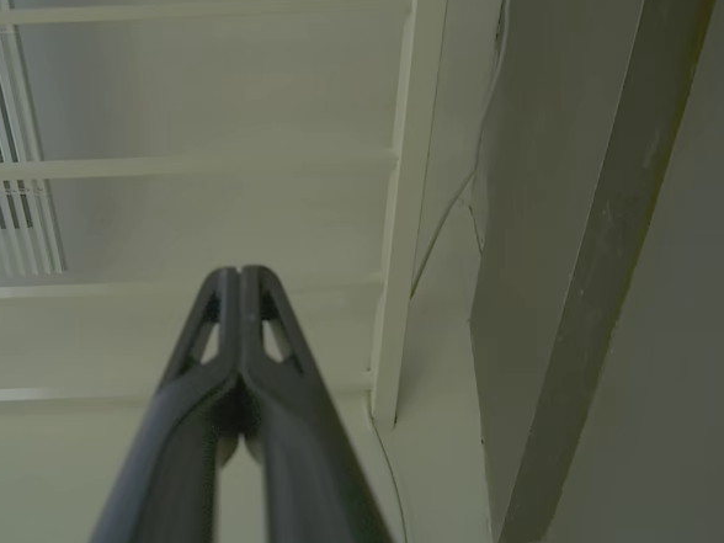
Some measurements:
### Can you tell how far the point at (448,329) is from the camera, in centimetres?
109.3 centimetres.

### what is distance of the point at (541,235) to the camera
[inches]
It's roughly 33.0 inches from the lens.

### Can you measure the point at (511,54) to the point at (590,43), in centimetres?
Approximately 18.6 centimetres.

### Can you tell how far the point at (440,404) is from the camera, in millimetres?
Around 1059 millimetres.

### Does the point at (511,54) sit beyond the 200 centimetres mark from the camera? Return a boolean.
false

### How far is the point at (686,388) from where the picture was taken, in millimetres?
726 millimetres.

